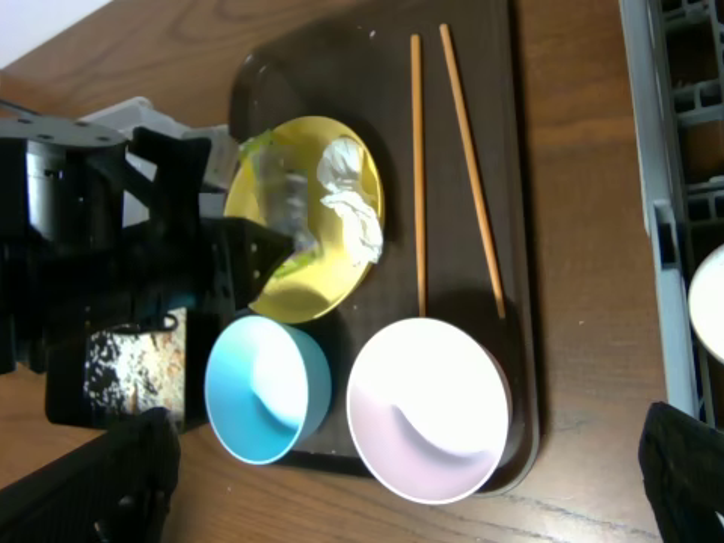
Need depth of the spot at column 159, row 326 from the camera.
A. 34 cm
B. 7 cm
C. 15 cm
A
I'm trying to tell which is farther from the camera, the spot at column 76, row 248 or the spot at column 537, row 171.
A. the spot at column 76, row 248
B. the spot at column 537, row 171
B
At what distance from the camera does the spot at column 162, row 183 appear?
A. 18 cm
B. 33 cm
B
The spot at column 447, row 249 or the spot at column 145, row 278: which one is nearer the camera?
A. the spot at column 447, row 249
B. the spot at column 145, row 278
B
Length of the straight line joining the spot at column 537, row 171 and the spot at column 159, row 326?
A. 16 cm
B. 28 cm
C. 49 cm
B
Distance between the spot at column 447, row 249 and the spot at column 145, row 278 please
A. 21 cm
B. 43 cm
A
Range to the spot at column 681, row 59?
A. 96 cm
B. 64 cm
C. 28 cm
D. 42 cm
C
